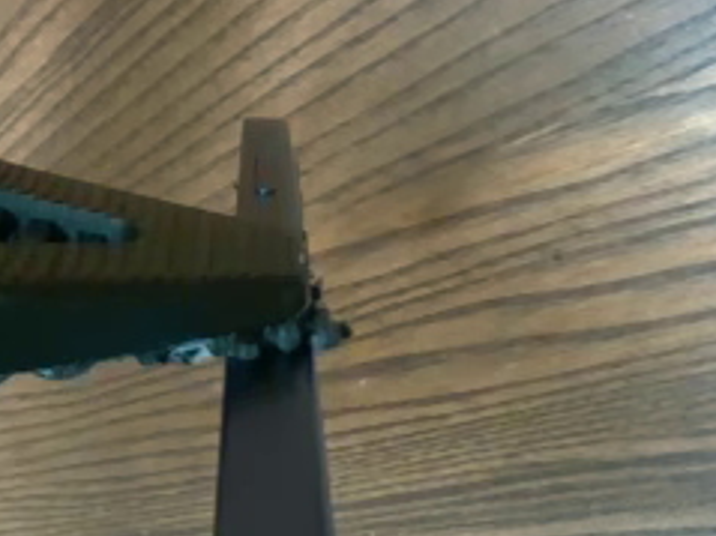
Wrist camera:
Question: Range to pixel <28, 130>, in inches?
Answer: Close to 12.3 in.

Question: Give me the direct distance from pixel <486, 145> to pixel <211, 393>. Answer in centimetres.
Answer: My estimate is 10.9 cm.

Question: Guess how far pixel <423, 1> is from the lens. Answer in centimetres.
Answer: I'd say 23.4 cm.

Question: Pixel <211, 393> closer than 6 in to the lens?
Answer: no

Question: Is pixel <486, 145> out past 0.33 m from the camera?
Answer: no

